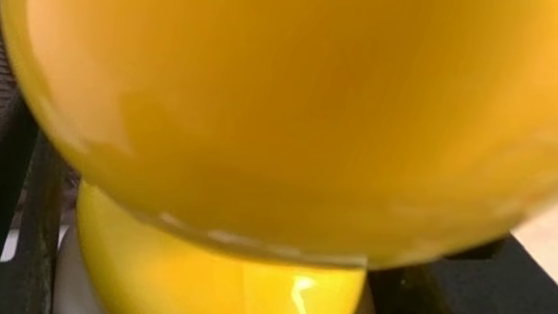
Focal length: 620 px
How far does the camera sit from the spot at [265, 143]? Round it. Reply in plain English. In camera coordinates, the spot at [265, 143] has a depth of 7 cm.
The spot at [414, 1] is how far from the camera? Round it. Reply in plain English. From the viewpoint of this photo, the spot at [414, 1] is 6 cm away.
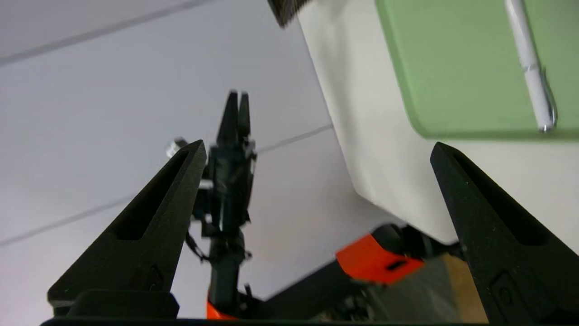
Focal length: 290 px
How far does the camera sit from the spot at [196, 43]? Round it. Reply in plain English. In camera coordinates, the spot at [196, 43] has a depth of 74 cm.
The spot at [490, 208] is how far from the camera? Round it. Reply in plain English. From the viewpoint of this photo, the spot at [490, 208] is 8 cm away.
